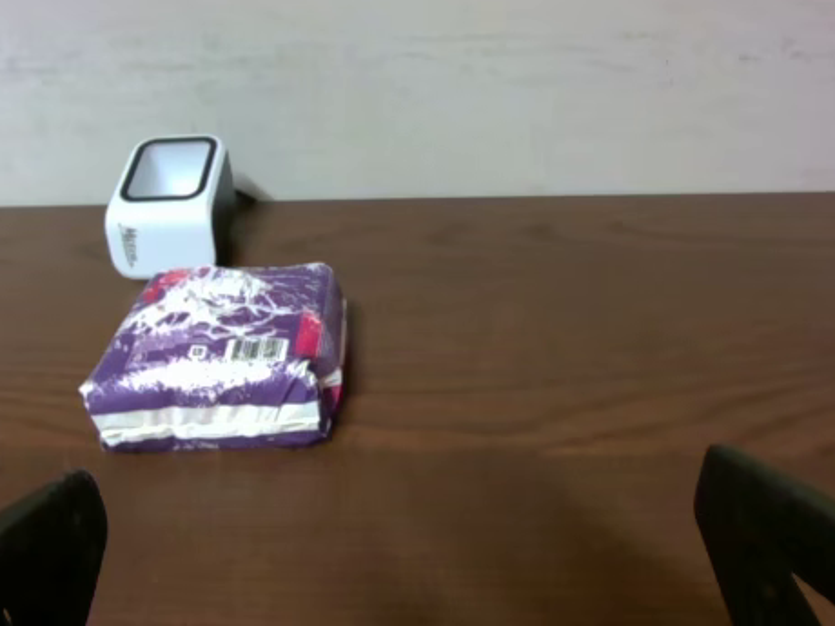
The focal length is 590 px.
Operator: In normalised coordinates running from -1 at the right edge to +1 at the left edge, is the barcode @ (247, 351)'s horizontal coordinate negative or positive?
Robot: positive
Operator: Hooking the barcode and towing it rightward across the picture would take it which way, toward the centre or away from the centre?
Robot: toward the centre
